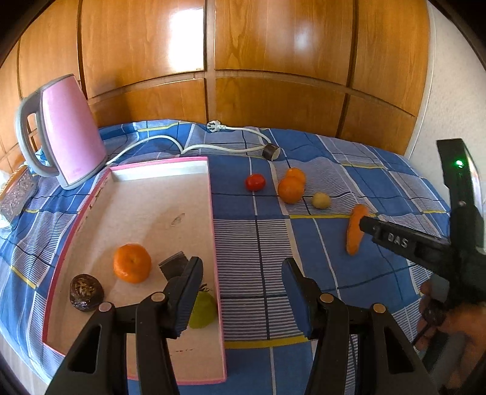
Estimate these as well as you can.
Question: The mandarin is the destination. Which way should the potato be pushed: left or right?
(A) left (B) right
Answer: A

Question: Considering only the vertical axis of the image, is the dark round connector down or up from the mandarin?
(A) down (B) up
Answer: B

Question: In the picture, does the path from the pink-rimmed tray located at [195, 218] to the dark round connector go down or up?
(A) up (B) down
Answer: A

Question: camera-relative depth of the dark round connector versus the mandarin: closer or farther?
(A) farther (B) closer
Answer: A

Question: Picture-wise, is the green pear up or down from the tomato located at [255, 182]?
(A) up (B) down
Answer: B

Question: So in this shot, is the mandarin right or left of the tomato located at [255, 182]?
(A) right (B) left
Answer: B

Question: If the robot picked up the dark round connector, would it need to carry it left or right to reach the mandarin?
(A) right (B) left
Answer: B

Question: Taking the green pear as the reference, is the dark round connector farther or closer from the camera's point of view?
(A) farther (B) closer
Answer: A

